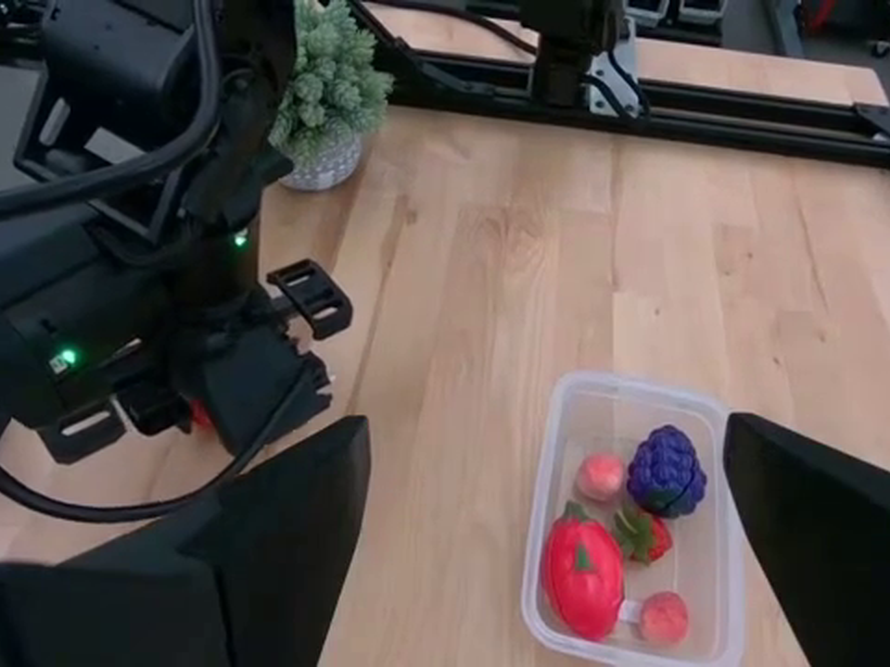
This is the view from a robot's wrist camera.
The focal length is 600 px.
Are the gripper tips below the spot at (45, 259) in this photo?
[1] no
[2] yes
[2] yes
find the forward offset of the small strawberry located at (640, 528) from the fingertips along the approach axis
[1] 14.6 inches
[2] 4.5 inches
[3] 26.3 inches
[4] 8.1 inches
[4] 8.1 inches
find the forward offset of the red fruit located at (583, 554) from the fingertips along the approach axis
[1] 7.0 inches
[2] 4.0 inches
[1] 7.0 inches
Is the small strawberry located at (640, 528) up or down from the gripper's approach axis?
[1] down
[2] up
[1] down
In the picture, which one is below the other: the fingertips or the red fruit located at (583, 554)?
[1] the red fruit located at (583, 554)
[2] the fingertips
[1] the red fruit located at (583, 554)
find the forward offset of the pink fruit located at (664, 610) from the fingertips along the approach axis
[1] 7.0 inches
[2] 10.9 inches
[1] 7.0 inches
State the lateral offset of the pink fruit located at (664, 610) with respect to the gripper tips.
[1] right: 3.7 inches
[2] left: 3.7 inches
[1] right: 3.7 inches
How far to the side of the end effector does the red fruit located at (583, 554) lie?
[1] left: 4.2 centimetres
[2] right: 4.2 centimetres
[2] right: 4.2 centimetres
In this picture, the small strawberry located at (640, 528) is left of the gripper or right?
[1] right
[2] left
[1] right
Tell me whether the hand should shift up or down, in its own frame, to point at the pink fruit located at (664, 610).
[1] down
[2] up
[1] down
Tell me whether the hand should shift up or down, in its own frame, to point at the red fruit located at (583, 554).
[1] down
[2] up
[1] down
